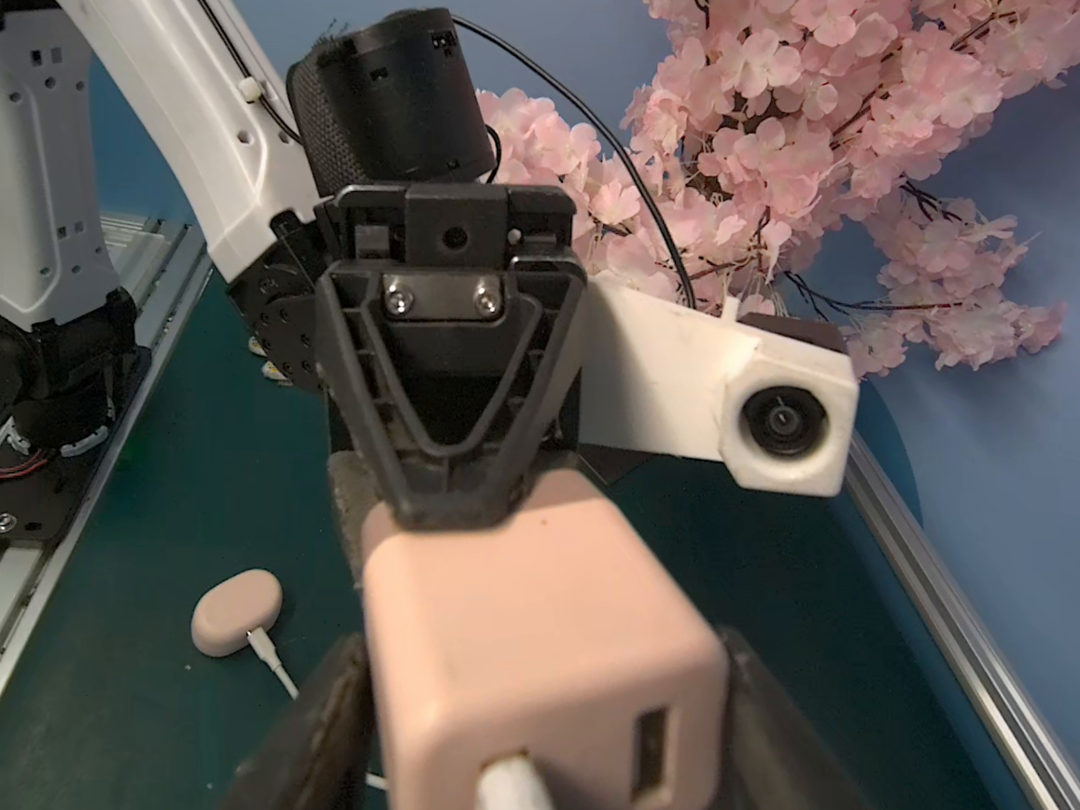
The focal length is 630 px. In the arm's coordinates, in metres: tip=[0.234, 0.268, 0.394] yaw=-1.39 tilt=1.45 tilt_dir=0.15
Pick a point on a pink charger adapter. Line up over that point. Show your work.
Pink charger adapter: at (529, 647)
Going straight down, the gripper lands at: (528, 676)
Error right in the image ≈ -0.005 m
Error up in the image ≈ -0.006 m (measured parallel to the ground, though from here the point appears above the landing spot)
Image right, in the arm's axes = (cos(yaw), sin(yaw)) = (cos(-1.39), sin(-1.39)) = (0.180, -0.984)
Image up, in the arm's axes = (-sin(yaw), cos(yaw)) = (0.984, 0.180)
Move = error right * image right + error up * image up = -0.005 * (0.180, -0.984) + (-0.006) * (0.984, 0.180) = (-0.007, 0.004) m
Goal = tip + move = (0.234, 0.268) + (-0.007, 0.004) = (0.227, 0.272) m
Distance to move = sqrt((-0.007)^2 + 0.004^2) = 0.008 m
Lined up before the move (within 0.02 m)? 0.008 < 0.02, so yes
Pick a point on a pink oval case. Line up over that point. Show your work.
Pink oval case: at (237, 614)
Going straight down, the gripper lands at: (528, 676)
Error right in the image ≈ -0.110 m
Error up in the image ≈ 0.210 m
Image right, in the arm's axes = (cos(yaw), sin(yaw)) = (cos(-1.39), sin(-1.39)) = (0.180, -0.984)
Image up, in the arm's axes = (-sin(yaw), cos(yaw)) = (0.984, 0.180)
Move = error right * image right + error up * image up = -0.110 * (0.180, -0.984) + 0.210 * (0.984, 0.180) = (0.187, 0.146) m
Goal = tip + move = (0.234, 0.268) + (0.187, 0.146) = (0.421, 0.414) m
Distance to move = sqrt(0.187^2 + 0.146^2) = 0.237 m
Lined up before the move (within 0.02 m)? 0.237 >= 0.02, so no
